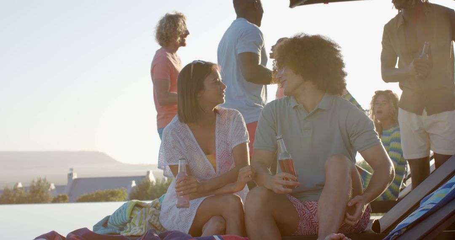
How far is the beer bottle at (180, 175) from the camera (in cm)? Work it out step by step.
Endpoints: (182, 158), (182, 207)
Real span ≈ 27.6 cm
Span in the image = 207 - 158 = 49 px
Focal length ≈ 570 px
Distance = focal length * real span / span in the image = 570 * 27.6 / 49 = 321.1 cm
